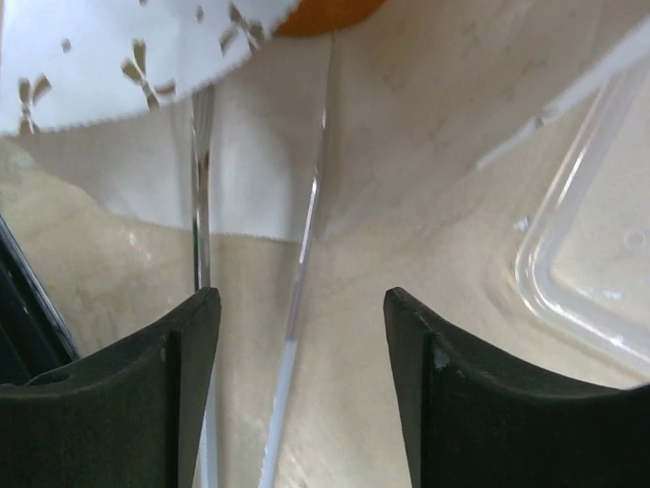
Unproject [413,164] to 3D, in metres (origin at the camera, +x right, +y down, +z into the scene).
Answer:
(0.045, -0.040, 0.224)

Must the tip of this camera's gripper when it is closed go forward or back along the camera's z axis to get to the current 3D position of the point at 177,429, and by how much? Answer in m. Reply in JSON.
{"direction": "back", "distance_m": 0.051}

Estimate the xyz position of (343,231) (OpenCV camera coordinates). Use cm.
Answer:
(0.9, -0.6, 22.3)

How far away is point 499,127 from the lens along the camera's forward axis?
0.23m

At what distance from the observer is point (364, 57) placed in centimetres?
22.9

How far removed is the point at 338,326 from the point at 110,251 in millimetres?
126

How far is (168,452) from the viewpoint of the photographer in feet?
0.30

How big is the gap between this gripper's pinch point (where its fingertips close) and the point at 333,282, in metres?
0.07

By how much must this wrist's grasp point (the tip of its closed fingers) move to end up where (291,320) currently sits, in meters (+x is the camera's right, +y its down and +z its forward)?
(-0.009, 0.021, 0.071)

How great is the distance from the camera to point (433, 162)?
8.83 inches

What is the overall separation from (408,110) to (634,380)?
0.561 ft

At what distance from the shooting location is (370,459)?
214 mm

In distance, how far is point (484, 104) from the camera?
0.23 meters

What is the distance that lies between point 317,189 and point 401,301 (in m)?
0.11

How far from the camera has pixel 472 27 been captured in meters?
0.23

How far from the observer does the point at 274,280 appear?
0.22 meters

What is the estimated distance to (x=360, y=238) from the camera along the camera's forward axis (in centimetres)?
22.2

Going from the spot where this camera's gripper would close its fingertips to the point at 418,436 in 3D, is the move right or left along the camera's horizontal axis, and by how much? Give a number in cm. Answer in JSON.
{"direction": "right", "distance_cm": 3.1}

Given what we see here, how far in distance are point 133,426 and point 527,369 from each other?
72 mm

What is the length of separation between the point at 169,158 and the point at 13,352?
0.417ft

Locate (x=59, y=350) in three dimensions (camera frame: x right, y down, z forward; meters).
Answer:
(-0.139, 0.056, 0.221)

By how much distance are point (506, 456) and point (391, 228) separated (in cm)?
16.5
